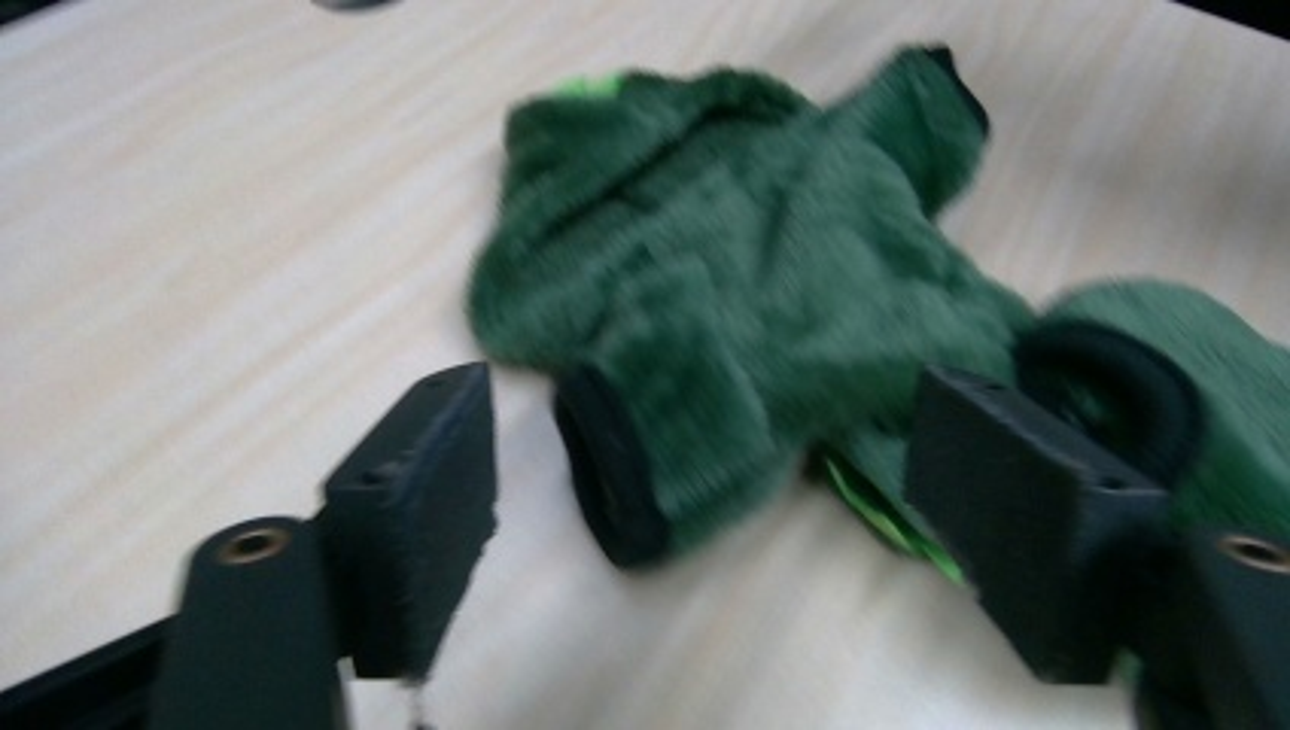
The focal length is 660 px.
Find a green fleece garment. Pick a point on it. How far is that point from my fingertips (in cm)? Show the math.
Where the fingertips would meet: at (701, 409), depth ≈ 11.4 cm
Green fleece garment: at (719, 263), depth ≈ 17.3 cm
Forward = object depth - fingertip depth = 17.3 - 11.4 = 5.9 cm
Right of the fingertips ≈ 1.0 cm
Down from the fingertips ≈ -3.4 cm
Distance = sqrt(forward^2 + right^2 + down^2) = sqrt(5.9^2 + 1.0^2 + (-3.4)^2) = 6.9 cm
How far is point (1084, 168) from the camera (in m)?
0.262
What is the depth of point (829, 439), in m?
0.168
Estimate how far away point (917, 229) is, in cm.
17.3
